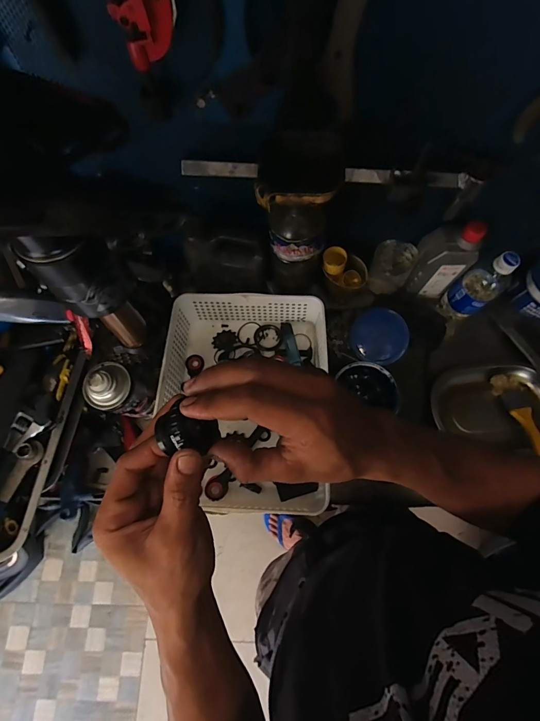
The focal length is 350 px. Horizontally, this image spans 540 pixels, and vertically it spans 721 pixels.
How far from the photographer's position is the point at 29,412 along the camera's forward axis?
50.3cm

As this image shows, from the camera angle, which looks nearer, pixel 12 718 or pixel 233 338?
pixel 233 338

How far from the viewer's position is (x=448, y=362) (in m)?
0.641

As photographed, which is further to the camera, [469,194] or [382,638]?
[469,194]

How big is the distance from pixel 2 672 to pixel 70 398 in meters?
1.307

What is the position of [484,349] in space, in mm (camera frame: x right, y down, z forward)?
(397, -20, 654)

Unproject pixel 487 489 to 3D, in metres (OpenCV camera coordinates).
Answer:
(0.189, 0.112, 0.307)

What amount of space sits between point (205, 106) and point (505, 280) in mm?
513

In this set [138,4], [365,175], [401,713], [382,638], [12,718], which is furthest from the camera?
[12,718]

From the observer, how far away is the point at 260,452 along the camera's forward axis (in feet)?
0.816

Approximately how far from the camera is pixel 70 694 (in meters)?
1.142

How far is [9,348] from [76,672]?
1222 millimetres

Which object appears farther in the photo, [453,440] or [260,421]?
[453,440]

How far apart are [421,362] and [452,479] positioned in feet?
1.221

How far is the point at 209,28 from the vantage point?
32.3cm

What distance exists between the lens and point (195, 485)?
0.236 metres

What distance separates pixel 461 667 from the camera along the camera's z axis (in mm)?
203

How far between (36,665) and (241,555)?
0.769m

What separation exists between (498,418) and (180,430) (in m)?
0.577

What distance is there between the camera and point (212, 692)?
0.273 m

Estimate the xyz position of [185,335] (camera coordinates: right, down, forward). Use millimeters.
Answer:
(-149, -44, 622)

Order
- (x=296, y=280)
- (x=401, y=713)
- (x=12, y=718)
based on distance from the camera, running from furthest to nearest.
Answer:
(x=12, y=718) → (x=296, y=280) → (x=401, y=713)

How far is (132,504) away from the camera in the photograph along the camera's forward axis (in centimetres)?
24.9
